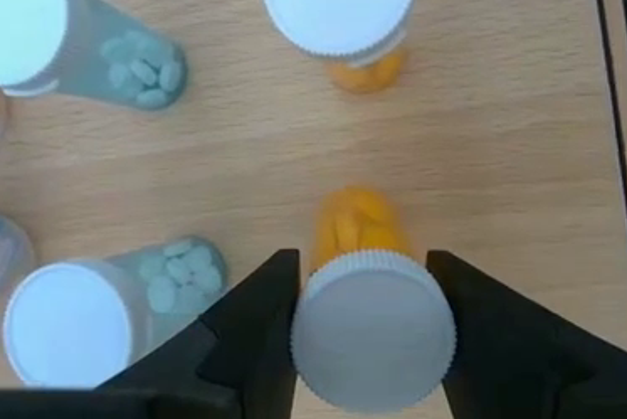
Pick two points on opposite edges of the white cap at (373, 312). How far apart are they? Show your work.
Physical size ≈ 2.4 cm
Opposite edges: (373, 251), (373, 411)
Size in the image = 411 - 251 = 160 px
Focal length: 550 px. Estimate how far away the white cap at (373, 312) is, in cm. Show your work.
Distance = focal length × physical size / size in the image = 550 × 2.4 / 160 = 8.2 cm
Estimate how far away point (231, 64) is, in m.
0.152
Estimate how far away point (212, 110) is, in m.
0.153
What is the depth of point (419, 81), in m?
0.145
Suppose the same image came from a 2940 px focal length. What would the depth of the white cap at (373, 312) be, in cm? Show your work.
Distance = focal length × physical size / size in the image = 2940 × 2.4 / 160 = 44.1 cm
